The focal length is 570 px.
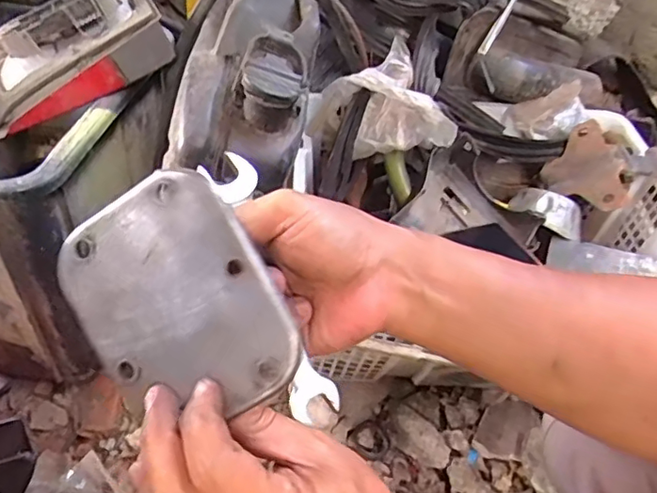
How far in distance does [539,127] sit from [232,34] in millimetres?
448

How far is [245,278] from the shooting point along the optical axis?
0.817ft

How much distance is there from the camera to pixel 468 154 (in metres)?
0.696

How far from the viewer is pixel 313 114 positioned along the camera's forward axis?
77.1cm

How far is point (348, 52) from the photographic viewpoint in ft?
2.300

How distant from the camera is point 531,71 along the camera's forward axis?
2.474 ft

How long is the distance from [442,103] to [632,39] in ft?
1.162

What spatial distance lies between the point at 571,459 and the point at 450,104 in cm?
52.7

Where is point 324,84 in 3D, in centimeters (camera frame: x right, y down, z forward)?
(-0.6, -21.8, 75.9)

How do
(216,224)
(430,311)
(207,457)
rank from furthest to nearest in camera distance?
(430,311)
(216,224)
(207,457)

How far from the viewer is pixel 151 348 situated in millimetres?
263

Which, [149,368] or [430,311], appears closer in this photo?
[149,368]

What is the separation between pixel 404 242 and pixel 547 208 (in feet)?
1.546

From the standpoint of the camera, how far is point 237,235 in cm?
24.9

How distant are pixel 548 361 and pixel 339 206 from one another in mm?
131

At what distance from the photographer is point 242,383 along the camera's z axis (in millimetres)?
254

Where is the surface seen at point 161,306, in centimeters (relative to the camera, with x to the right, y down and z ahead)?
(-7.7, 2.8, 26.2)

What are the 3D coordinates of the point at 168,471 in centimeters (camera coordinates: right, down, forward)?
(-6.6, 9.3, 23.3)

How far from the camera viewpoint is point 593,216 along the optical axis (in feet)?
2.755

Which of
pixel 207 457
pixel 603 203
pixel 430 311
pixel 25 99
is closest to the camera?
pixel 207 457

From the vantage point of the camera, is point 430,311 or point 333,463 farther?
point 430,311

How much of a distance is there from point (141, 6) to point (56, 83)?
0.128 meters

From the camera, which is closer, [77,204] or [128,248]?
[128,248]
